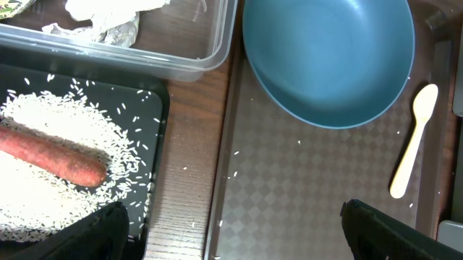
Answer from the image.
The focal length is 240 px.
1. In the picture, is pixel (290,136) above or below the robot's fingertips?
above
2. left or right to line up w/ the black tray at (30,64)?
left
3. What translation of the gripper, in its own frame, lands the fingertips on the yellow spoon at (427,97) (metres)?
right: 0.264 metres, down: 0.026 metres, forward: 0.234 metres
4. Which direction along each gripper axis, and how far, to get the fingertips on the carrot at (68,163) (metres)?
left: 0.149 metres, down: 0.048 metres, forward: 0.105 metres
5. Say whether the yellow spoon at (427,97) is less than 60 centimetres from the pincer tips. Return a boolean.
true
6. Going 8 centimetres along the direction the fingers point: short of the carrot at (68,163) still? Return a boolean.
true
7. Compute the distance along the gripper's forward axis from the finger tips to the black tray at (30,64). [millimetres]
roughly 160 millimetres
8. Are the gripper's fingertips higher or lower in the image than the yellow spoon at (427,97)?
lower
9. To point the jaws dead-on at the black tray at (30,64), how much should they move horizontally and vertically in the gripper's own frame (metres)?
left: 0.197 metres, up: 0.030 metres
